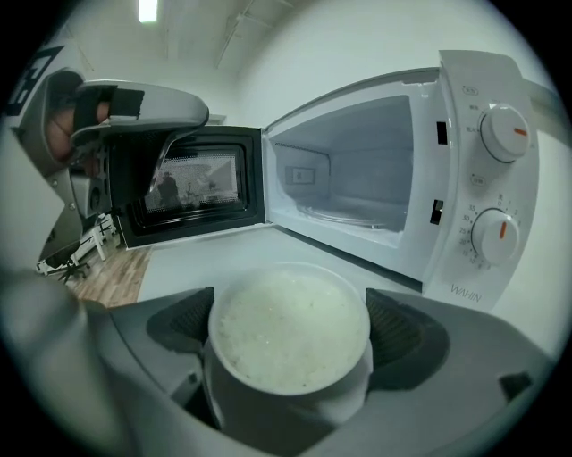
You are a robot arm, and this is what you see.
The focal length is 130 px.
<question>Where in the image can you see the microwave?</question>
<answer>(357, 170)</answer>
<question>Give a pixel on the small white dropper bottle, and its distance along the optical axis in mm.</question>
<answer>no small white dropper bottle in this image</answer>
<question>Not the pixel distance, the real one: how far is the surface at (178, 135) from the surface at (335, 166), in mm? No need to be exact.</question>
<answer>445 mm</answer>
